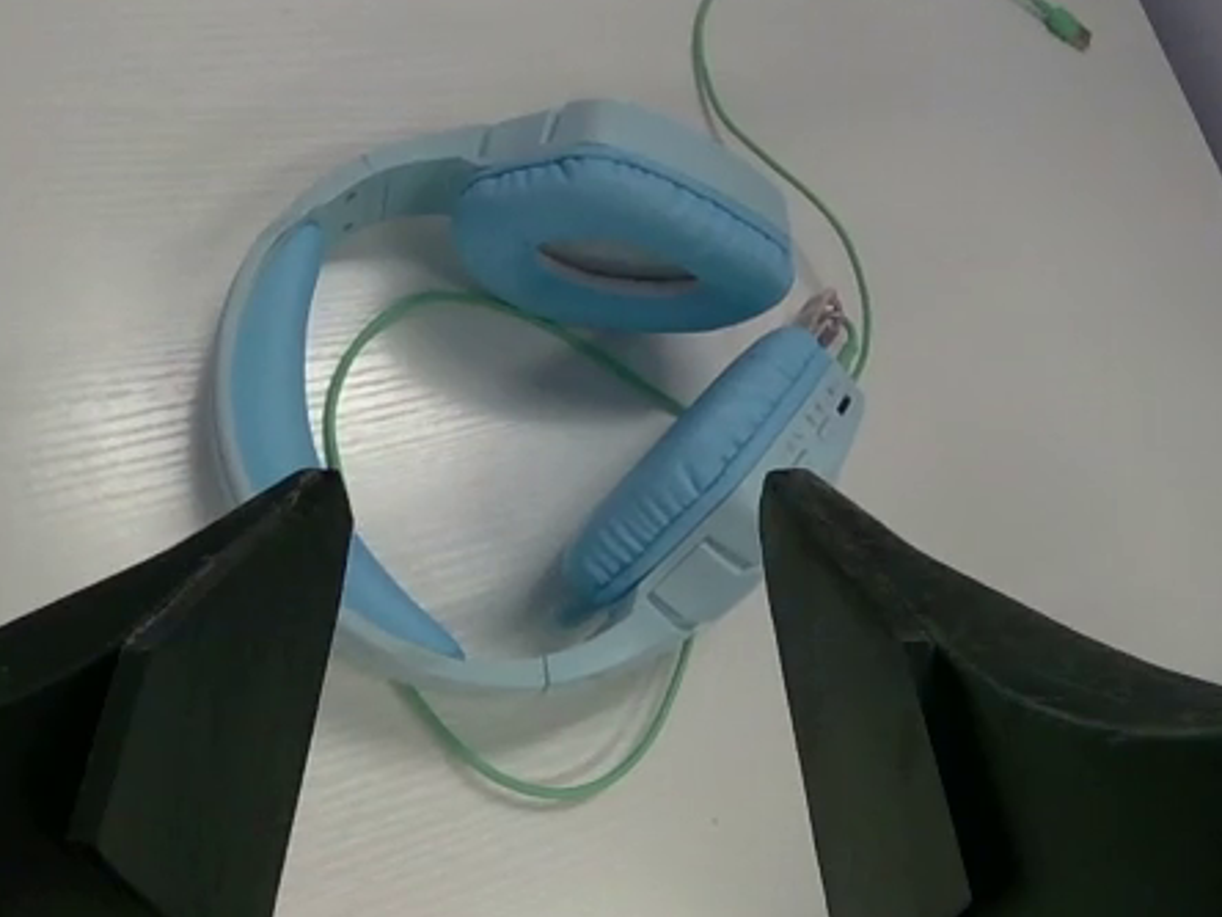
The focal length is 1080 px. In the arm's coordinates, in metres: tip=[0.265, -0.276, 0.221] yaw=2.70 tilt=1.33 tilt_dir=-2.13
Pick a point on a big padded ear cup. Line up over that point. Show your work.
Big padded ear cup: pixel (727, 430)
Spot straight below the gripper: (278, 683)
Offset right in the picture ≈ 0.106 m
Offset up in the picture ≈ 0.067 m
Picture right, in the arm's axes = (cos(yaw), sin(yaw)) = (cos(2.70), sin(2.70)) = (-0.904, 0.427)
Picture up, in the arm's axes = (-sin(yaw), cos(yaw)) = (-0.427, -0.904)
Move = offset right · picture right + offset up · picture up = 0.106 · (-0.904, 0.427) + 0.067 · (-0.427, -0.904) = (-0.124, -0.015) m
New position = tip + move = (0.265, -0.276) + (-0.124, -0.015) = (0.141, -0.291) m
Distance to move = √((-0.124)² + (-0.015)²) = 0.125 m
Lined up before the move (within 0.02 m)? 0.125 ≥ 0.02, so no
